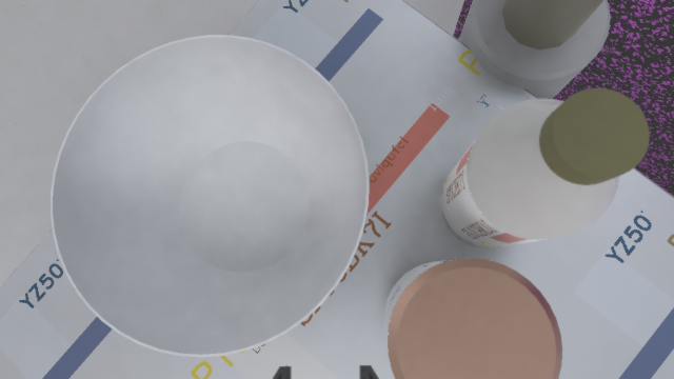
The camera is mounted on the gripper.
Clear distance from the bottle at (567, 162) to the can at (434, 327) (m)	0.014 m
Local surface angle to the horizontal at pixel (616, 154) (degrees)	0°
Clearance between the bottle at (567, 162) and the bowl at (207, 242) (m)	0.045 m
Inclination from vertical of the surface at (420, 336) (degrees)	90°
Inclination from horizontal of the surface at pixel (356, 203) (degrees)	68°
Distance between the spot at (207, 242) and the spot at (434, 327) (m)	0.180 m
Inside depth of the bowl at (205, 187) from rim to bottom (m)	0.075 m
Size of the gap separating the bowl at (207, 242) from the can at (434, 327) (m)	0.027 m
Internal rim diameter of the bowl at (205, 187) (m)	0.171 m
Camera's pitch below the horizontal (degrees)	80°
